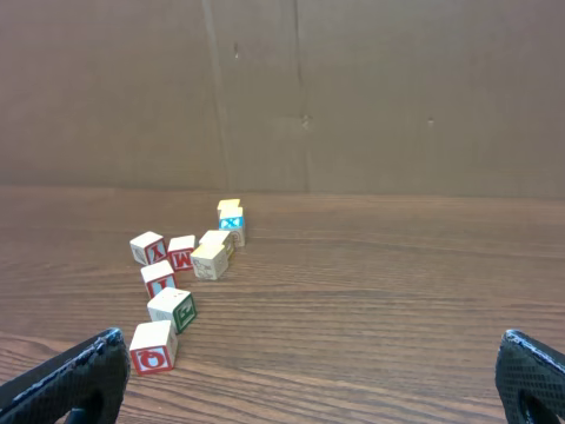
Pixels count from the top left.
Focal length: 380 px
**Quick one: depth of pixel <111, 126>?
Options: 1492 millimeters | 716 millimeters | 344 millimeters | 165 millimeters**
716 millimeters

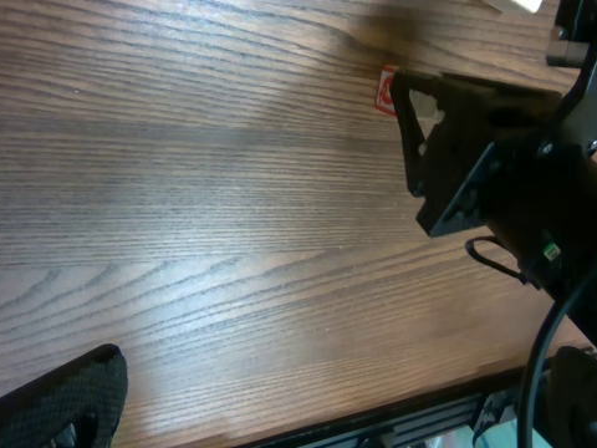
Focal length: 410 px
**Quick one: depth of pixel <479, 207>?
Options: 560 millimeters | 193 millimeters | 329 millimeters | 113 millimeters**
193 millimeters

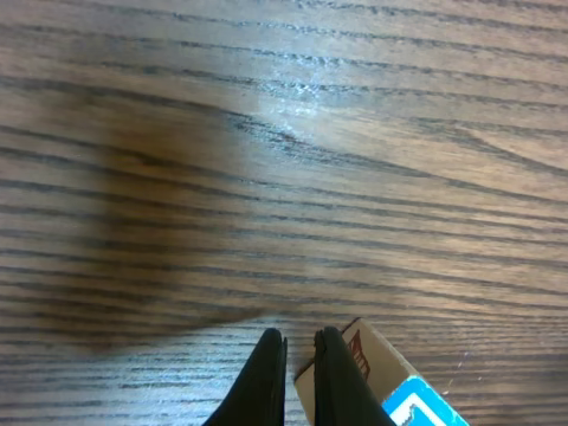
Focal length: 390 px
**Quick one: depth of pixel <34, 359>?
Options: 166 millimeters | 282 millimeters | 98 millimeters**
98 millimeters

